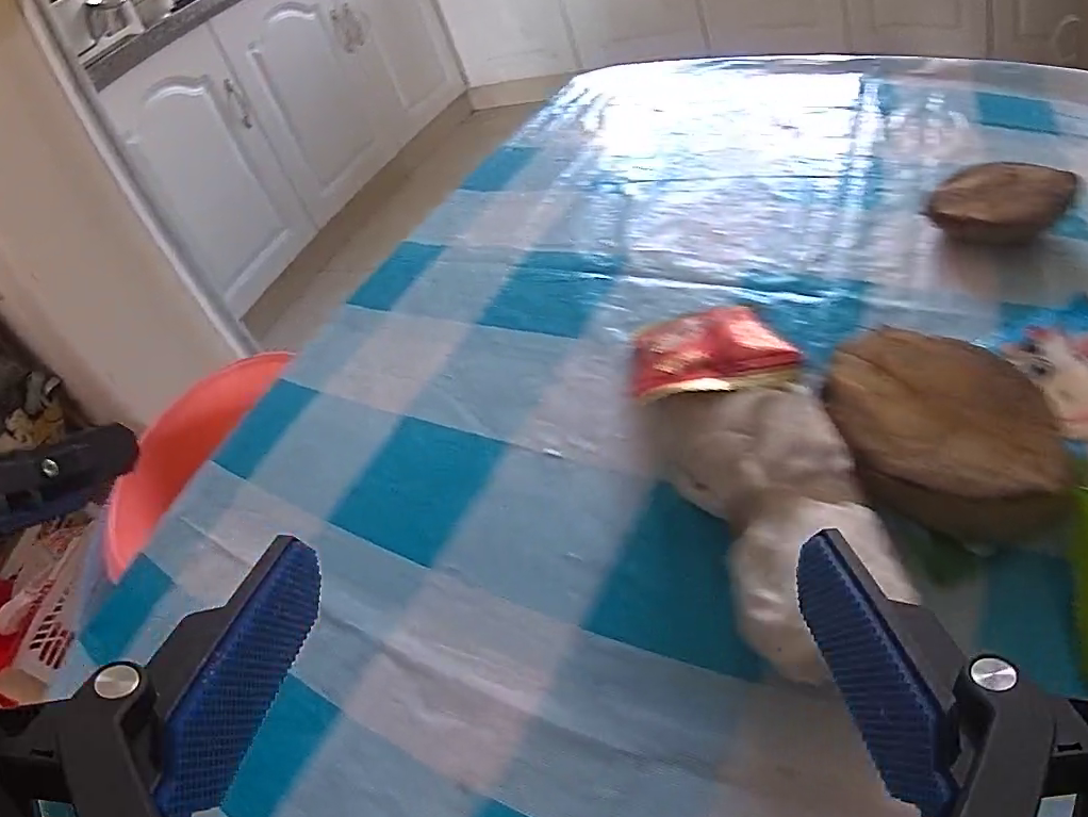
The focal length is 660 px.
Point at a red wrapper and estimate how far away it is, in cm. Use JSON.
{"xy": [710, 355], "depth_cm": 19.8}
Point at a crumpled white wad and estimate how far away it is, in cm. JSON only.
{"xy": [785, 502], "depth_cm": 16.2}
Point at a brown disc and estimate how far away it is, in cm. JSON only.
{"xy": [950, 443], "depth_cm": 16.2}
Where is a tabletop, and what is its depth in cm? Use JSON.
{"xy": [518, 736], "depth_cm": 16.3}
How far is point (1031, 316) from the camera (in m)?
0.214
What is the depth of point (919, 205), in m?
0.281
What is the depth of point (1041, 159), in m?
0.283
